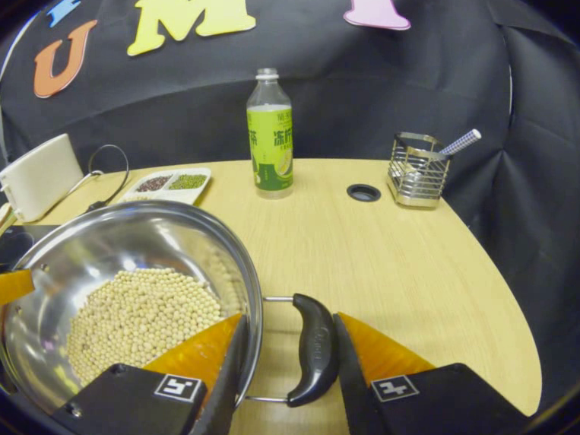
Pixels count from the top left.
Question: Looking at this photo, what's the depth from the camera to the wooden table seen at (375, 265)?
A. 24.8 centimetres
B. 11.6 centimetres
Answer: A. 24.8 centimetres

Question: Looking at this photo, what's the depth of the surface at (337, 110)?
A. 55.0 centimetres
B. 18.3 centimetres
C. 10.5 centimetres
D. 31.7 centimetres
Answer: A. 55.0 centimetres

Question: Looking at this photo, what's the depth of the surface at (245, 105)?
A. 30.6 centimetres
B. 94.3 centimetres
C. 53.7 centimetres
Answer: C. 53.7 centimetres

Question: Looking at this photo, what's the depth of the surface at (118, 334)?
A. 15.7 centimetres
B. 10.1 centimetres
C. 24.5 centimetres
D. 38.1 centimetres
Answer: A. 15.7 centimetres

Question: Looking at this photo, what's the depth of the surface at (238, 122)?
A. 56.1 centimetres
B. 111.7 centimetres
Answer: A. 56.1 centimetres

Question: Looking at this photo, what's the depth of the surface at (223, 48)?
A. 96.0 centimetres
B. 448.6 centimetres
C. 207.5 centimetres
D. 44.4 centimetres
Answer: D. 44.4 centimetres

